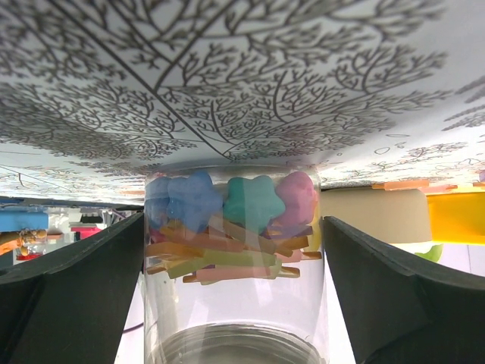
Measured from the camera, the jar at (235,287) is 111 millimeters away.
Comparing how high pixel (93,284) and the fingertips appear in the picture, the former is lower.
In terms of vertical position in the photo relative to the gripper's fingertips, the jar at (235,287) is further down.
